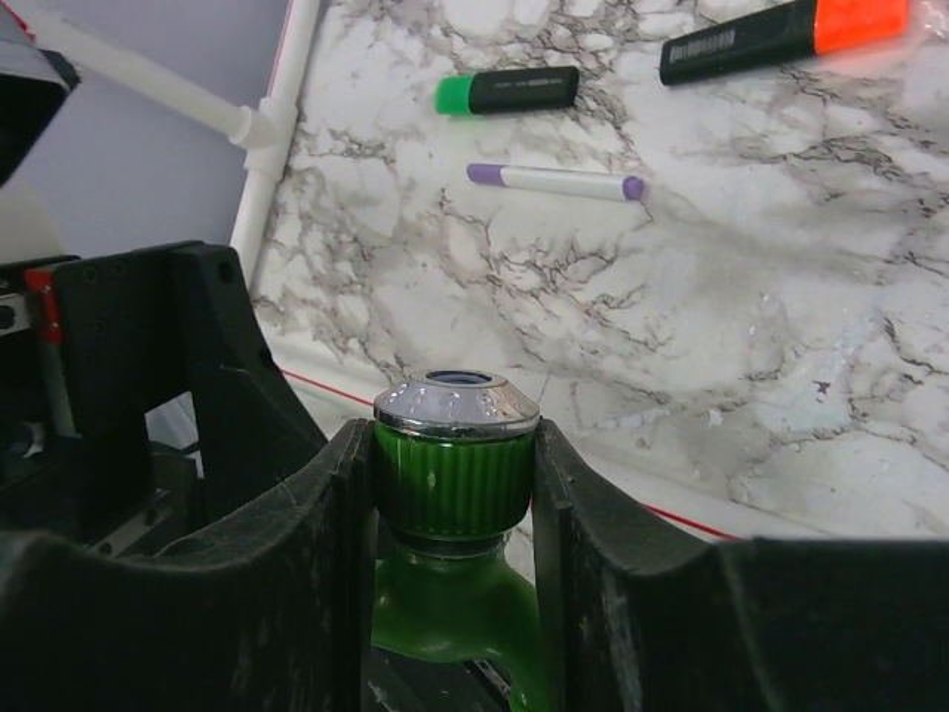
Input: If the photo is trimmed a little at a time from the top, which of the green faucet or the green-capped marker at pixel <507, 92> gets cut off first?
Output: The green-capped marker
Input: To touch the orange-capped marker at pixel <786, 39> and then the green faucet, should the gripper travel to the right or left?
Output: Left
Input: If the image is covered over from the bottom upward, is the green faucet hidden before the orange-capped marker at pixel <786, 39>?
Output: Yes
Input: Assuming identical actual sizes, which would cover fewer pixels: the green faucet or the green-capped marker at pixel <507, 92>?
Output: The green-capped marker
Input: Comparing closeness to the camera, which of these claims is accurate: the green-capped marker at pixel <507, 92> is nearer or the green faucet is nearer?
Output: The green faucet is nearer
Input: A person stands across from the camera looking straight at it. To that person, is the green faucet on the right or left side of the orange-capped marker at pixel <786, 39>?
Output: Right
